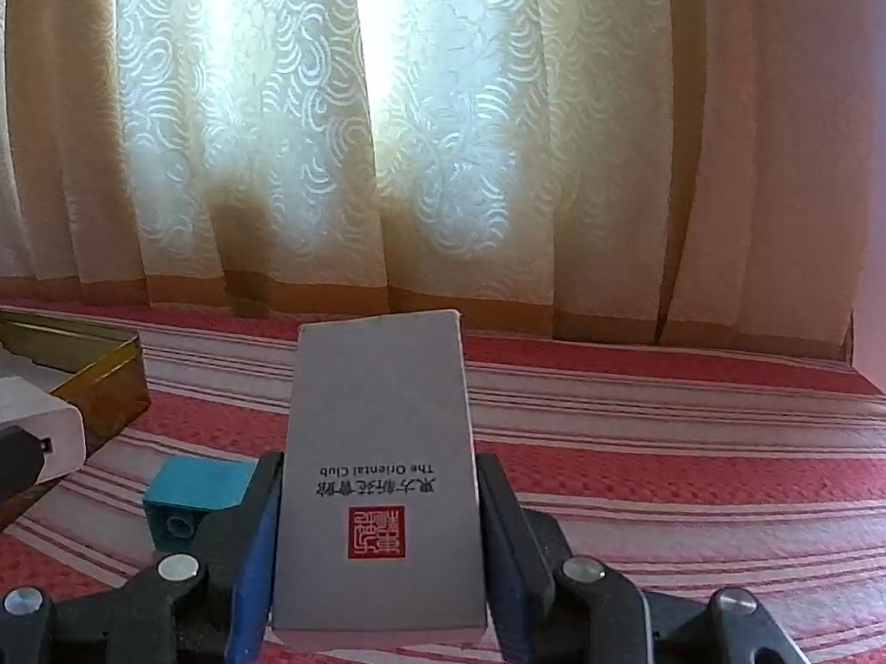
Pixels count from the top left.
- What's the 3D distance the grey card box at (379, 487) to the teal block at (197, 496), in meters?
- About 0.146 m
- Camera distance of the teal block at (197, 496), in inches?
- About 8.6 in
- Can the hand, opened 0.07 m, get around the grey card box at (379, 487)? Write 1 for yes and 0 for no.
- 1
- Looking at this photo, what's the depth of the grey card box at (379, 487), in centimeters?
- About 10.3 cm
